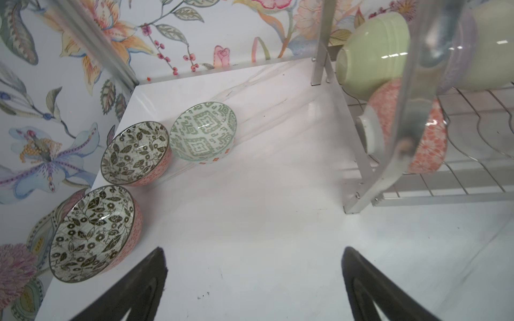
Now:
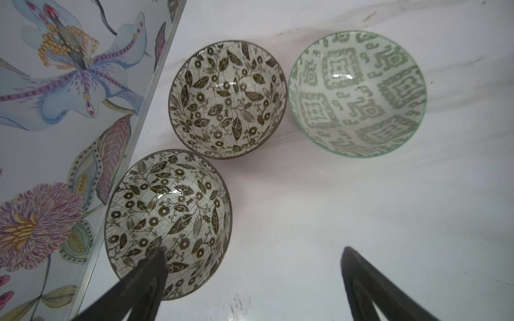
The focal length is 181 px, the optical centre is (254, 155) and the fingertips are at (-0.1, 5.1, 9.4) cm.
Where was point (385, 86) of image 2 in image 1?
[229, 123]
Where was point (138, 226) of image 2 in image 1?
[77, 248]
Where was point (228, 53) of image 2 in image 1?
[140, 129]
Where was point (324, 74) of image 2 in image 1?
[200, 126]
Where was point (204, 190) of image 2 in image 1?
[129, 214]
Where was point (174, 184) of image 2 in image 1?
[108, 216]
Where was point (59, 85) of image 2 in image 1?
[30, 173]
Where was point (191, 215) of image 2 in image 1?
[120, 235]
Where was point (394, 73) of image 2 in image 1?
[228, 116]
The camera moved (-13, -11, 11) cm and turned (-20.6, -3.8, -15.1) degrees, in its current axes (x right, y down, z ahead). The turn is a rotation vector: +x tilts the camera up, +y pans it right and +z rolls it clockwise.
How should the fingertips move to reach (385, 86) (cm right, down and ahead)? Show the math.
In image 1: (229, 123)
Lens distortion: small
With the camera's turn undone = (229, 123) rotated by (20.6, 3.8, 15.1) degrees = (258, 44)
Parallax in x = 258 - 385 = -127 px
Pixels from centre = 258 - 254 = 4 px
Depth = (focal length * move right - pixels from centre * move ahead) / parallax = (181 * (-13) - 4 * 11) / (-127) = (-2353 - 44) / (-127) = -2397 / (-127) = 18.9 cm
Right of the camera ~ 13.8 cm
Down from the camera ~ -6.8 cm
From the fingertips = (right, down, depth) - fingertips = (13.8, -6.8, 18.9) - (-0.1, 5.1, 9.4) = (13.9, -11.9, 9.5) cm
Between the fingers? no
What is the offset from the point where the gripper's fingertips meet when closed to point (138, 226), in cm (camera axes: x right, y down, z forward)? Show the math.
In image 1: (77, 248)
Lens distortion: small
With the camera's turn undone = (77, 248) rotated by (20.6, 3.8, 15.1) degrees = (101, 133)
Parallax in y = 133 - 226 = -93 px
Pixels from centre = 133 - 155 = -22 px
Depth = (focal length * move down - pixels from centre * move ahead) / parallax = (181 * (-11) - (-22) * 11) / (-93) = (-1991 - (-242)) / (-93) = -1749 / (-93) = 18.8 cm
Right of the camera ~ -12.1 cm
Down from the camera ~ 6.9 cm
From the fingertips = (right, down, depth) - fingertips = (-12.1, 6.9, 18.8) - (-0.1, 5.1, 9.4) = (-12.0, 1.8, 9.4) cm
Between the fingers? no
